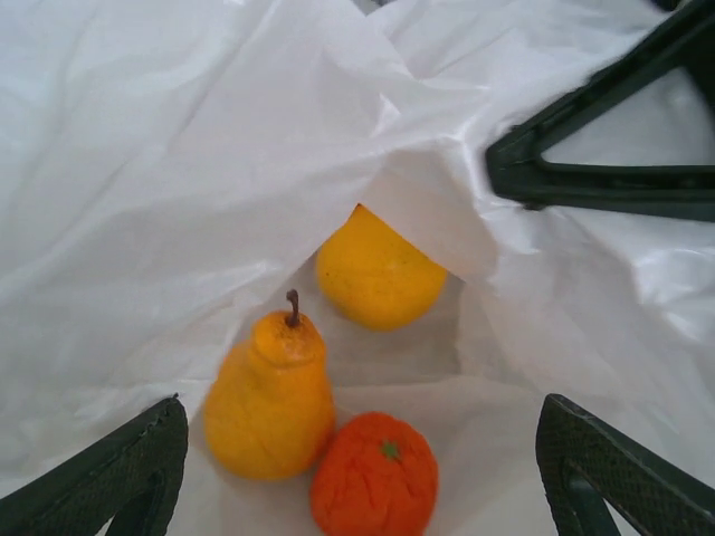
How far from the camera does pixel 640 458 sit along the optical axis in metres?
0.065

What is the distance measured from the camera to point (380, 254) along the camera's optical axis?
23.8cm

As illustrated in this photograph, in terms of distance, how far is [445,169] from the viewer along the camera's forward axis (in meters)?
0.126

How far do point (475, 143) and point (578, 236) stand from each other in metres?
0.040

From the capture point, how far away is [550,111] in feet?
0.406

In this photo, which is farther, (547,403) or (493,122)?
(493,122)

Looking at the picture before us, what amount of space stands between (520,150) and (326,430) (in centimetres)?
15.9

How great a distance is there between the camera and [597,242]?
123mm

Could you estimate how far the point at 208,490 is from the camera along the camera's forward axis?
0.222m

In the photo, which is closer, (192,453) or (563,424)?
(563,424)

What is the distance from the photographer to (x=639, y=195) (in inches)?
4.35

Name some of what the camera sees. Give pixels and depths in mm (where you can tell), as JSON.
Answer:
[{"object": "yellow-orange fruit", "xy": [374, 277], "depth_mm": 238}, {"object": "yellow pear", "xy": [268, 402], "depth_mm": 202}, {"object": "bag", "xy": [168, 168]}]

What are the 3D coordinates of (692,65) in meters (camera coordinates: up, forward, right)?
(0.055, 0.117, 0.090)

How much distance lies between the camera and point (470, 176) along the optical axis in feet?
0.408

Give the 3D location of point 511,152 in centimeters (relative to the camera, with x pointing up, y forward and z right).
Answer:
(3.3, 12.4, 4.4)

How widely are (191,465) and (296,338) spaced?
9.4 centimetres

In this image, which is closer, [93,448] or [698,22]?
[93,448]

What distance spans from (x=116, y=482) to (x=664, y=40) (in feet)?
0.535
